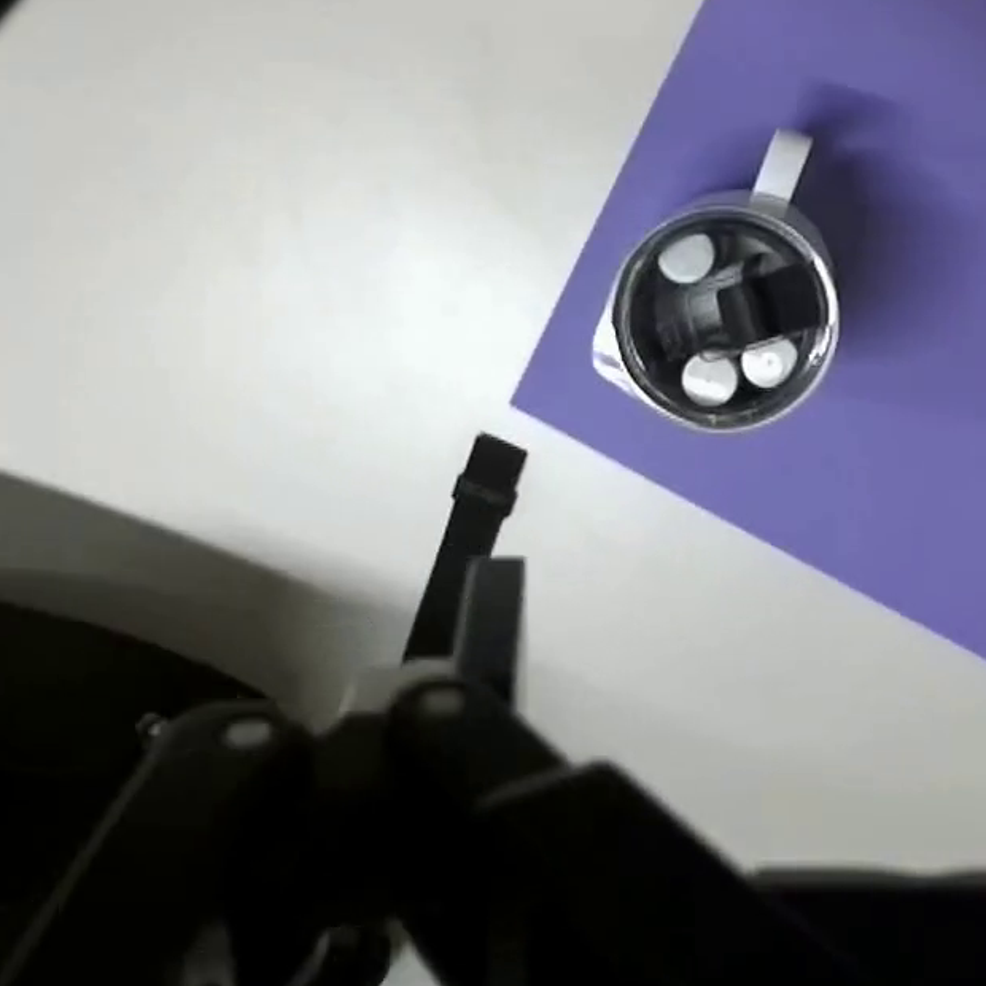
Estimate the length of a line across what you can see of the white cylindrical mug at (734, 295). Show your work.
Actual size: about 8.4 cm
Edge pixels: (671, 214), (811, 393)
Size in pixels = sqrt((811 - 671)^2 + (393 - 214)^2) = 227 px
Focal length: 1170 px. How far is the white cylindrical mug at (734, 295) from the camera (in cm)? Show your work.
Distance = focal length * actual size / size in pixels = 1170 * 8.4 / 227 = 43.3 cm
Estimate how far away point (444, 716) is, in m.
0.117
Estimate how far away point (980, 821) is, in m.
0.584
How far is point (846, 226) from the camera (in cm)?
50.8
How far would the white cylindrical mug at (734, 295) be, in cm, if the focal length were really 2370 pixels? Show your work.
Distance = focal length * actual size / size in pixels = 2370 * 8.4 / 227 = 87.7 cm
